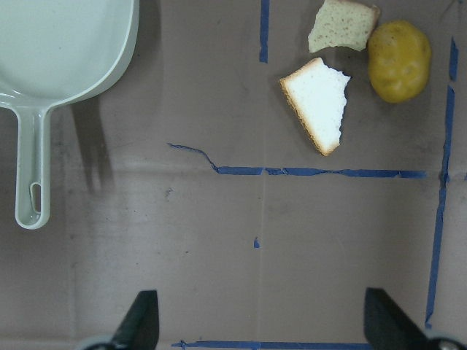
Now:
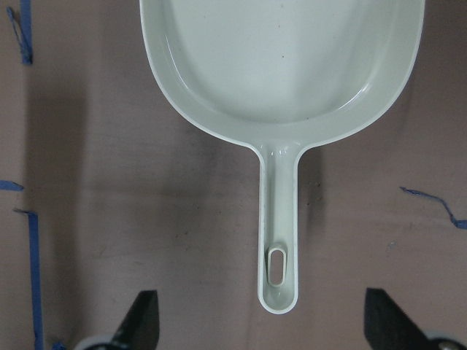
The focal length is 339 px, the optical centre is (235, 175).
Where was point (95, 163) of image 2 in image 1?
out of view
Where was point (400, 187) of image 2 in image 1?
[168, 143]
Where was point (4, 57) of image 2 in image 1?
out of view
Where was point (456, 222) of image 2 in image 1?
[216, 169]
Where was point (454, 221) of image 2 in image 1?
[215, 168]
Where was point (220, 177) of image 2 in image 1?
hidden
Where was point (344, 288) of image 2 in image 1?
[139, 230]
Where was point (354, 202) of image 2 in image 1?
[134, 157]
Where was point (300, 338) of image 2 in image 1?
[110, 277]
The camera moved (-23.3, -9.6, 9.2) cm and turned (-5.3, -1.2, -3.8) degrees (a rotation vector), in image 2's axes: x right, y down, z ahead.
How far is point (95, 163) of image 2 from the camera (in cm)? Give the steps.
In image 1: out of view, so can't triangulate
Depth ≈ 33.1 cm
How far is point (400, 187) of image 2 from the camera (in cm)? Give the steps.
In image 1: (168, 143)
Lens distortion: small
Corrected for the turn = (168, 143) rotated by (5.3, 1.2, 3.8) degrees = (178, 107)
Parallax in x = 178 - 400 = -222 px
Pixels from centre = 178 - 235 = -57 px
Depth = (focal length × move right - pixels from centre × move ahead) / parallax = (339 × (-23.3) - (-57) × 9.2) / (-222) = (-7898.7 - (-524.4)) / (-222) = -7374.3 / (-222) = 33.2 cm
